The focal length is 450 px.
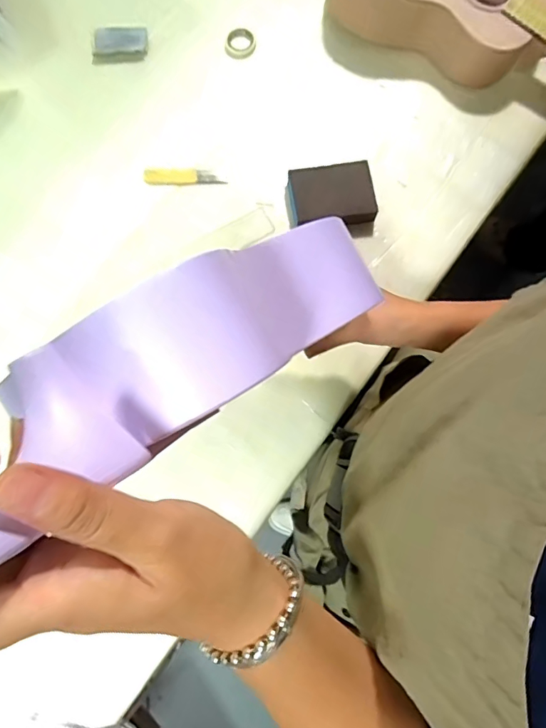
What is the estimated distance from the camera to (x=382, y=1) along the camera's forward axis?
0.539m

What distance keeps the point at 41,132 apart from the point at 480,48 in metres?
0.554

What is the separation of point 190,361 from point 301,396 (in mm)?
325

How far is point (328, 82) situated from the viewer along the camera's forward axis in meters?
0.596

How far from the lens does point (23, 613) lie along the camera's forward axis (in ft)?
0.466

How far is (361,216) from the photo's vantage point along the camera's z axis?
1.760ft

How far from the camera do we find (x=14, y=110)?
0.594m

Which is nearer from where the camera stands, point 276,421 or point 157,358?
point 157,358

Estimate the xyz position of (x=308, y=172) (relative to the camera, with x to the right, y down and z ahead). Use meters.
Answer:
(0.042, -0.230, 0.543)

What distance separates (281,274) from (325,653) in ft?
0.654

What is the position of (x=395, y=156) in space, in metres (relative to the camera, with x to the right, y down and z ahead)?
(0.153, -0.260, 0.569)

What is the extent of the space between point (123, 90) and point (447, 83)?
423mm

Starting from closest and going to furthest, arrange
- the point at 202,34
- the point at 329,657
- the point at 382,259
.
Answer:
the point at 329,657, the point at 382,259, the point at 202,34

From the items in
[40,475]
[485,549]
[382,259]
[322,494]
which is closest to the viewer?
[40,475]

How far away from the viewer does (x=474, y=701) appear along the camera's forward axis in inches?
6.34

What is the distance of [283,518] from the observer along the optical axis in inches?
44.86

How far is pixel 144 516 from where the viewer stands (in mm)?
155

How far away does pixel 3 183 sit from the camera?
584 millimetres

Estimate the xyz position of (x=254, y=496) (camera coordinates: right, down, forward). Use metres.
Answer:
(-0.020, 0.139, 0.476)

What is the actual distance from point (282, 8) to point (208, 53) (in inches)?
4.37

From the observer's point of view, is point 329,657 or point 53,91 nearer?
point 329,657

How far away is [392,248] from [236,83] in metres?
0.305

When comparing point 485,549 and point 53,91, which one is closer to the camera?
point 485,549
